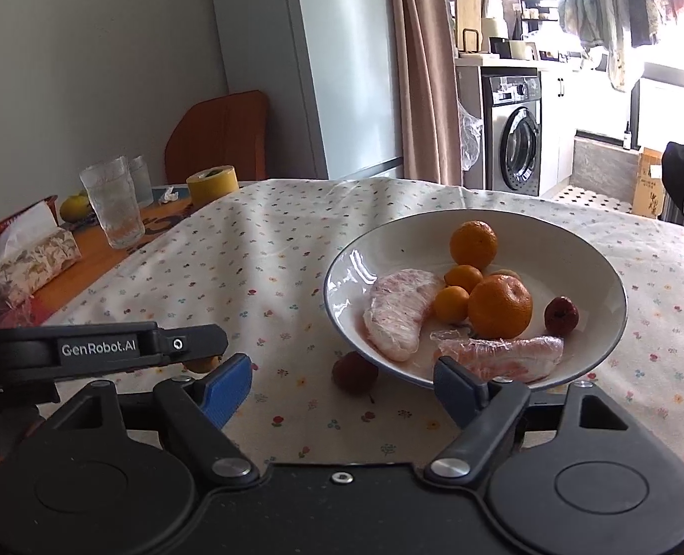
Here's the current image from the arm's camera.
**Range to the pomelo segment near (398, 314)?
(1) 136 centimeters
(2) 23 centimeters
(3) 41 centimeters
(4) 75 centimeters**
(2) 23 centimeters

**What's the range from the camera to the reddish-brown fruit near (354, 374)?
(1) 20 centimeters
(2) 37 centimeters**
(1) 20 centimeters

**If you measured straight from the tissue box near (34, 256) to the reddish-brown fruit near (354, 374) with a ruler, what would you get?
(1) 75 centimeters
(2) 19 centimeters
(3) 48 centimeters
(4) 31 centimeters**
(3) 48 centimeters

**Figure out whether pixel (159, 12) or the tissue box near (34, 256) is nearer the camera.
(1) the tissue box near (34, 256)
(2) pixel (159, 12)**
(1) the tissue box near (34, 256)

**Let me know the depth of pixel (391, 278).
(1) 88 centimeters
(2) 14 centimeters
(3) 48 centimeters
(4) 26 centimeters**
(4) 26 centimeters

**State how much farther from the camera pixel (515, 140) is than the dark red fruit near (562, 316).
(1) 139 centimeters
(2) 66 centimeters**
(1) 139 centimeters

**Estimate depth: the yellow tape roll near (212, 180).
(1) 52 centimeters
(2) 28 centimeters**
(1) 52 centimeters

